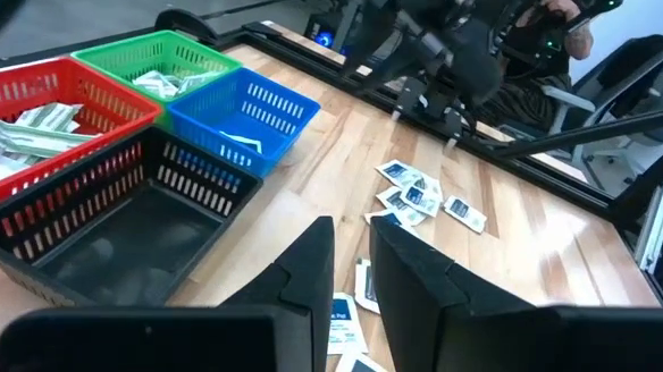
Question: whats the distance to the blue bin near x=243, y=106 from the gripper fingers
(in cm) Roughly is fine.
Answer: 39

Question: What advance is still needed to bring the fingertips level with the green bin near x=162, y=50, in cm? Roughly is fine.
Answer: 39

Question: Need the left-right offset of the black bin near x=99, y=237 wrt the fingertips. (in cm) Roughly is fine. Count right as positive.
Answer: -17

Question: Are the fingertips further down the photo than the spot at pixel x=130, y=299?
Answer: no

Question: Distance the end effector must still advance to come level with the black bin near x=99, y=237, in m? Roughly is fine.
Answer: 0.14

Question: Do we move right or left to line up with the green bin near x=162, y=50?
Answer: left

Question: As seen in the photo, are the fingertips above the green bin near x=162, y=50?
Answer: no

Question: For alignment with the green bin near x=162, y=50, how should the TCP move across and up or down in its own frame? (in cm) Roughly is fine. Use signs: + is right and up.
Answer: -21, 4

